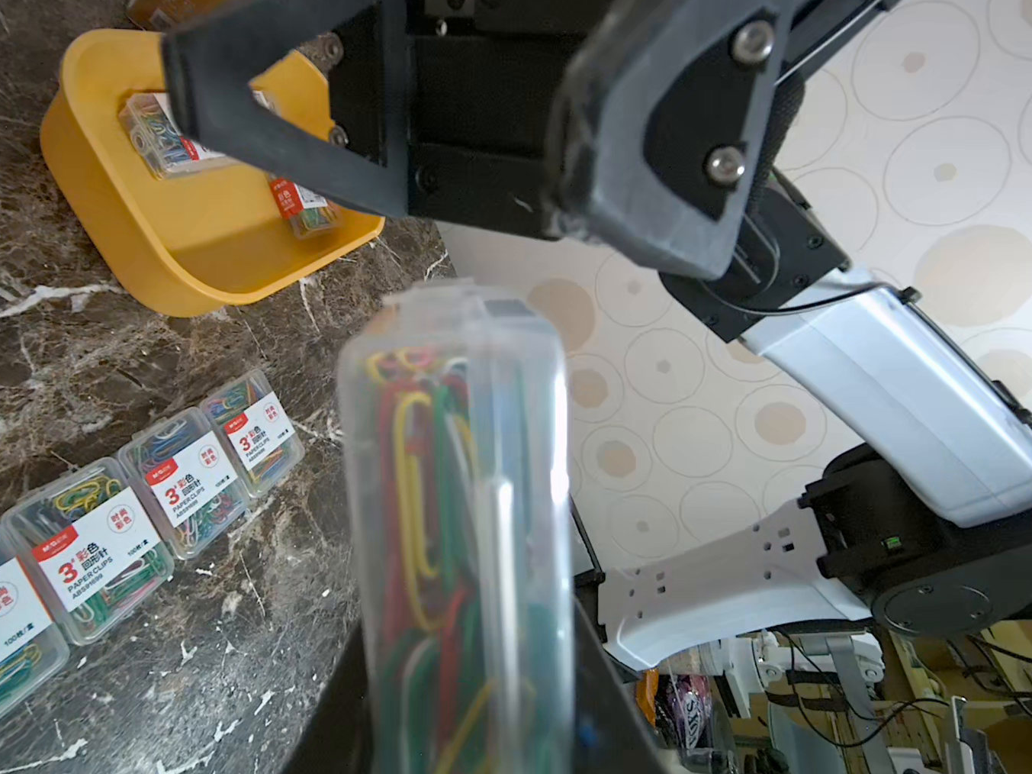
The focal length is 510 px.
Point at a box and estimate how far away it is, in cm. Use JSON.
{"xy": [92, 549], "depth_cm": 24.8}
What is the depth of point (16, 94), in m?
0.303
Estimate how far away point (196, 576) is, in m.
0.310
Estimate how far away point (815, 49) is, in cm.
17.8
